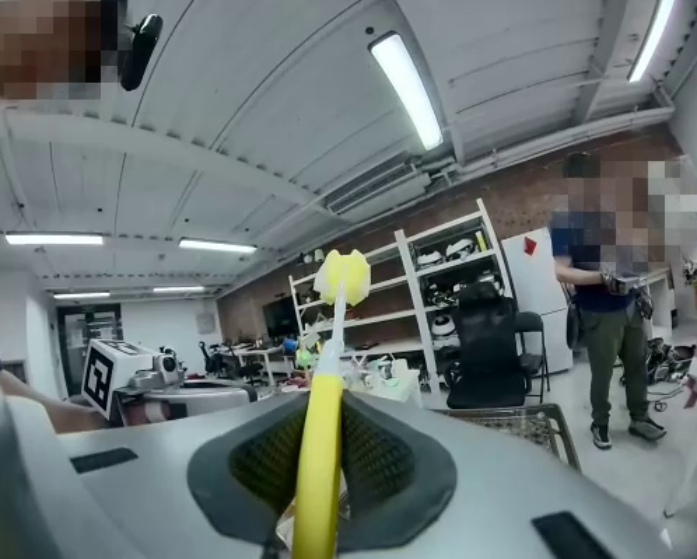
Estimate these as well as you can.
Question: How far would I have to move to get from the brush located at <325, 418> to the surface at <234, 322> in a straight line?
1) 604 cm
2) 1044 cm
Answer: 1)

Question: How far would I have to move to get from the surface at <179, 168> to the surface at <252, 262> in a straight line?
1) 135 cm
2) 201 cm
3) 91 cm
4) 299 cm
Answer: 4)

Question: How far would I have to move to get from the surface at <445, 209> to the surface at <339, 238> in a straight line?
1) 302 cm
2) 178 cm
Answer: 2)

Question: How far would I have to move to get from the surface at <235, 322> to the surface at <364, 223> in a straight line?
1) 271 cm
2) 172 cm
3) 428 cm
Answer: 3)

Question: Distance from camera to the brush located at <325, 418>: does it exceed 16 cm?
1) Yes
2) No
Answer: 2)

